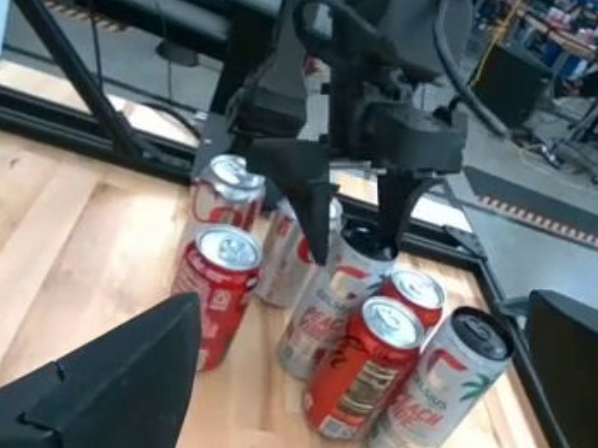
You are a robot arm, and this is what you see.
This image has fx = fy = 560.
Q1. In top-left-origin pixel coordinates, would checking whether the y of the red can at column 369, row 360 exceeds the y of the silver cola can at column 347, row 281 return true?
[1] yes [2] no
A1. 1

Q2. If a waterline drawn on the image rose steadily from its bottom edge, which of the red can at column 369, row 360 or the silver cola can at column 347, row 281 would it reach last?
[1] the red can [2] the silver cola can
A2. 2

